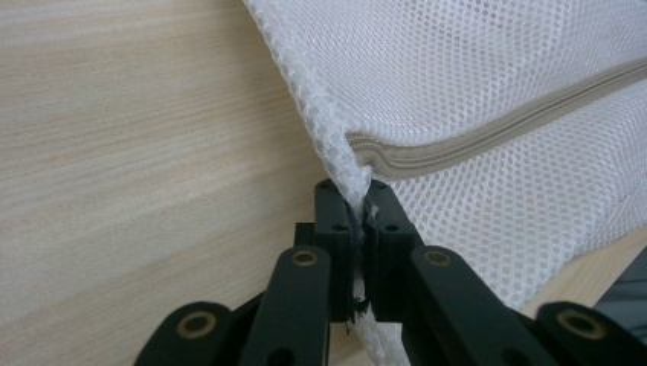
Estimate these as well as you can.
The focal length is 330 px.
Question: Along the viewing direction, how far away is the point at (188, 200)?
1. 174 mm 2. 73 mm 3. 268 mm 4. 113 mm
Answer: 4. 113 mm

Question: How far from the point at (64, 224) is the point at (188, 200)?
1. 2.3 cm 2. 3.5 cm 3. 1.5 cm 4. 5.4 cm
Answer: 2. 3.5 cm

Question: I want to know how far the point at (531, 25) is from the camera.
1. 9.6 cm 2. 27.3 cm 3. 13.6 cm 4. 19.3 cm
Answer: 4. 19.3 cm

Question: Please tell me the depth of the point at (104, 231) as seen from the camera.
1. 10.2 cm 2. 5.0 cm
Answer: 1. 10.2 cm

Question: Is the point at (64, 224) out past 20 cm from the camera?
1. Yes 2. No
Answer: 2. No

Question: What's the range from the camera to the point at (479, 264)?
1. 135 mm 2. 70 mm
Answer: 1. 135 mm

